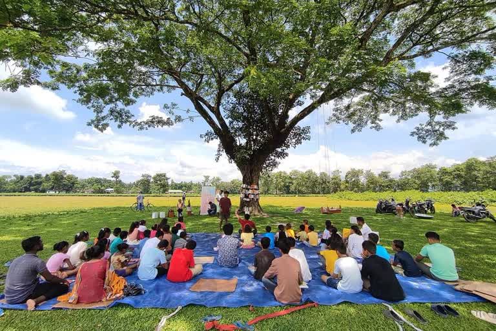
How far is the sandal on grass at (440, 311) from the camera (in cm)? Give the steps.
Edge pixels: (432, 304), (446, 316)
Real span ≈ 32.1 cm
Span in pixels = √((446 - 432)² + (316 - 304)²) = 18 px
Focal length ≈ 220 px
Depth = focal length × real span / span in pixels = 220 × 32.1 / 18 = 392.3 cm
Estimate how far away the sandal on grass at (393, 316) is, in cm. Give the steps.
Edge pixels: (382, 311), (404, 321)
Real span ≈ 39.3 cm
Span in pixels = √((404 - 382)² + (321 - 311)²) = 24 px
Depth = focal length × real span / span in pixels = 220 × 39.3 / 24 = 360.2 cm
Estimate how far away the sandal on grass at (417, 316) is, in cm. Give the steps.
Edge pixels: (405, 308), (427, 322)
Real span ≈ 43.0 cm
Span in pixels = √((427 - 405)² + (322 - 308)²) = 26 px
Depth = focal length × real span / span in pixels = 220 × 43.0 / 26 = 363.8 cm
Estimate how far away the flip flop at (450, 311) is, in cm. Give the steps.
Edge pixels: (442, 305), (458, 316)
Real span ≈ 32.0 cm
Span in pixels = √((458 - 442)² + (316 - 305)²) = 19 px
Depth = focal length × real span / span in pixels = 220 × 32.0 / 19 = 370.5 cm
